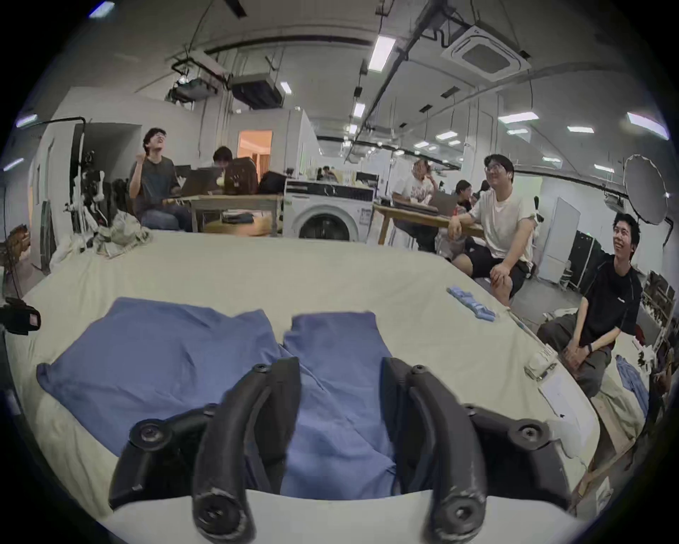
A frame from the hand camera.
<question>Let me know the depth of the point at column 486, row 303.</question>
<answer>Close to 56.3 cm.</answer>
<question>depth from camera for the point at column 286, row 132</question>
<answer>Its depth is about 488.6 cm.</answer>
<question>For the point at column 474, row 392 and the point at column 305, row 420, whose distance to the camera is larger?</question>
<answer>the point at column 474, row 392</answer>
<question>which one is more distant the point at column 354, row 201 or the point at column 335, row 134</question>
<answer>Probably the point at column 335, row 134.</answer>
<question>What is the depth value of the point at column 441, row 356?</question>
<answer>About 34.2 cm from the camera.</answer>
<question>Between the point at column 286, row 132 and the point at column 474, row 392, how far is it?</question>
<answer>I'd say 657.2 cm.</answer>
